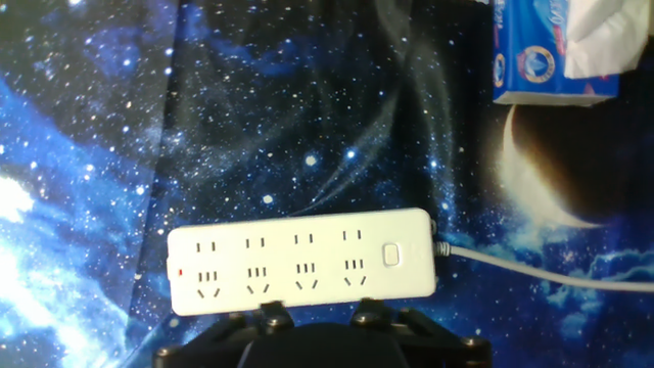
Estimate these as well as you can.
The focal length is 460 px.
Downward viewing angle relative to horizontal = 89°
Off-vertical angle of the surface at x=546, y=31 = 89°
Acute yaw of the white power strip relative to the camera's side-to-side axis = 4°
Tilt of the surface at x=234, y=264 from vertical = 88°
